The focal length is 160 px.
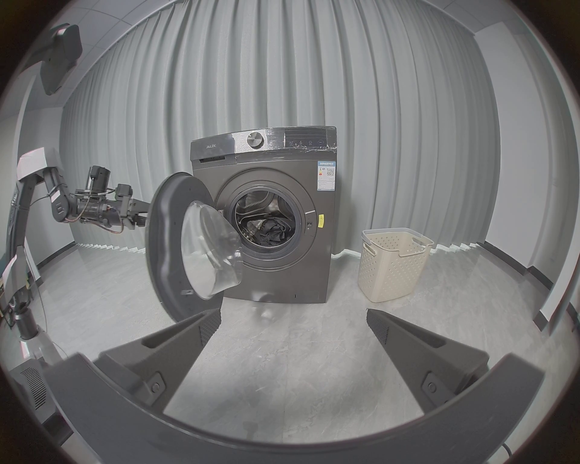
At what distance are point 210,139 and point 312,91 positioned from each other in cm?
76.8

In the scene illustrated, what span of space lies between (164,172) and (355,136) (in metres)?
1.575

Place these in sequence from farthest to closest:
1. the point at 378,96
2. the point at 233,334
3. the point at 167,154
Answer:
1. the point at 167,154
2. the point at 378,96
3. the point at 233,334

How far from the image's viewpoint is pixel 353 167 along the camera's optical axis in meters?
1.055

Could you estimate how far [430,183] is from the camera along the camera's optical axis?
1000mm

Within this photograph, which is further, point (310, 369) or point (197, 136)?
point (197, 136)

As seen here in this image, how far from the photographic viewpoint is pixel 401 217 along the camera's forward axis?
1132 millimetres

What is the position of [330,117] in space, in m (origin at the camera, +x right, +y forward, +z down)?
(0.276, 0.915, -0.787)

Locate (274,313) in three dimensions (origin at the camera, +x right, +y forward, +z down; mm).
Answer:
(-82, 757, 423)

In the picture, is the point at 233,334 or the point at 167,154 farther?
the point at 167,154

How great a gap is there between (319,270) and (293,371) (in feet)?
1.449

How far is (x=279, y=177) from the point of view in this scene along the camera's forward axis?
0.572 meters

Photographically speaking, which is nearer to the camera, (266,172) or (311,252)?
(266,172)

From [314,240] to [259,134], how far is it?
1.513 feet

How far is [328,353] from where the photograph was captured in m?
0.540

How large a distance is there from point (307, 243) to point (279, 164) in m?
0.338

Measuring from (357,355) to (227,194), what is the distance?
33.72 inches

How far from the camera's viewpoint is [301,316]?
2.405 ft

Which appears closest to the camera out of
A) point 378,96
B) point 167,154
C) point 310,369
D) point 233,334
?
point 310,369

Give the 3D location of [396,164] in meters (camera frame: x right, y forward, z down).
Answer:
(0.795, 0.983, -0.502)

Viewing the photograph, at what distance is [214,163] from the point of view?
1.824 feet

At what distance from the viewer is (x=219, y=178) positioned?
1.904 feet

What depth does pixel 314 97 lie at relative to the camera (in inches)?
32.46
